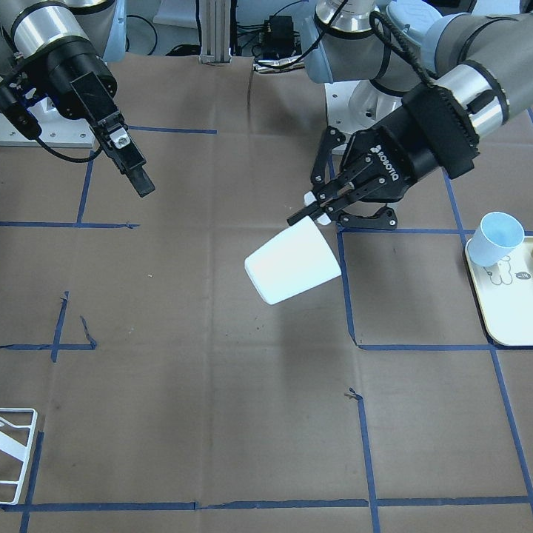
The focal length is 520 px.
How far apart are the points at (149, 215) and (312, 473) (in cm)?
54.1
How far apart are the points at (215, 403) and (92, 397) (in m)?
0.192
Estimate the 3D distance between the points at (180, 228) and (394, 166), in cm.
51.7
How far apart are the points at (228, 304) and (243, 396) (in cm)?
16.3
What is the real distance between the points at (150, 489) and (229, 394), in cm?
17.9
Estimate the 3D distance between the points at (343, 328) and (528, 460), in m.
0.342
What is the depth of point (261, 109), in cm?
112.4
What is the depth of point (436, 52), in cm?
59.8
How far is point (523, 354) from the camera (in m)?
0.871
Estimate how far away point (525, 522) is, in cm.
74.4
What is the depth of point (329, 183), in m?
0.535
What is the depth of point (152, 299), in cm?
89.6
